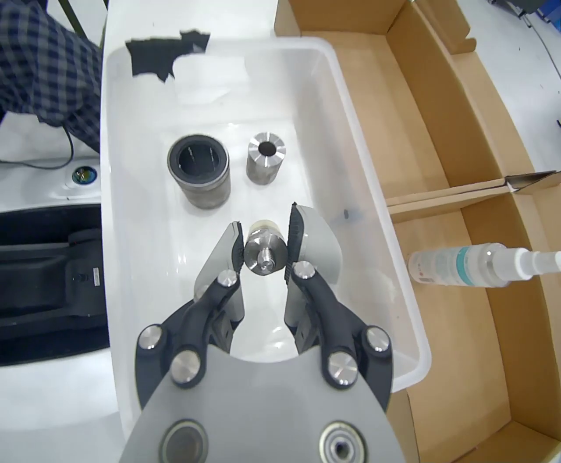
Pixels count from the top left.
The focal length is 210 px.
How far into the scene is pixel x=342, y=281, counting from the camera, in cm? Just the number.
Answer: 22.5
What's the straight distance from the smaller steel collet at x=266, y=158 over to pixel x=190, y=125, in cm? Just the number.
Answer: 11.6
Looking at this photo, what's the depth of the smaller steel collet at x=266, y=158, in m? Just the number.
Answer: 0.207
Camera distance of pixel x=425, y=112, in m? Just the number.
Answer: 0.305
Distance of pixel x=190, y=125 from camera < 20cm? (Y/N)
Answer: N.
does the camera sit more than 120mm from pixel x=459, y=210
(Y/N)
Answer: Y.
